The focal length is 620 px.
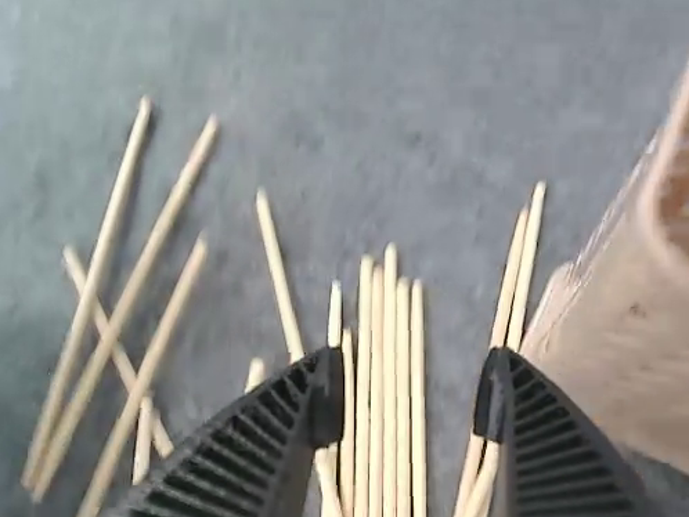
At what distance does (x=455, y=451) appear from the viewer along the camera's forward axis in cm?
25.8

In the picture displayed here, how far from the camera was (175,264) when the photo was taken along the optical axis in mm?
306

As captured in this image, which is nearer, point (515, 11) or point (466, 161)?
point (466, 161)

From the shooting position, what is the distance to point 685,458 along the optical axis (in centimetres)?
24.4

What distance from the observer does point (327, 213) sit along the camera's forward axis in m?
0.31

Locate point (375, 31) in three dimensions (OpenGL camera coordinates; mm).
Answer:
(18, 130, -359)

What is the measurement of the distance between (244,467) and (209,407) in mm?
188

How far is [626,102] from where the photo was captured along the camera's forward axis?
1.062ft

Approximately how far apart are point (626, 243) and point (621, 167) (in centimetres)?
18.5

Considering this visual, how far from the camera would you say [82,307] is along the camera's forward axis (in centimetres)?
29.7

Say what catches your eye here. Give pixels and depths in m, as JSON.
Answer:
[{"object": "basket", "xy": [659, 335], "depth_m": 0.161}, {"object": "chopsticks", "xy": [385, 346], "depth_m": 0.276}]

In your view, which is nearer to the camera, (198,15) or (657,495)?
(657,495)

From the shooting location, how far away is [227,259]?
11.99 inches

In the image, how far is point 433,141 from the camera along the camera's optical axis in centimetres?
32.3

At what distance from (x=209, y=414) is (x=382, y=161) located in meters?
0.15

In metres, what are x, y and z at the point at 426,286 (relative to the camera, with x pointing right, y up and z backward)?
(0.038, -0.013, -0.289)

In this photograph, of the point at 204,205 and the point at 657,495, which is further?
the point at 204,205

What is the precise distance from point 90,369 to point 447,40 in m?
0.25
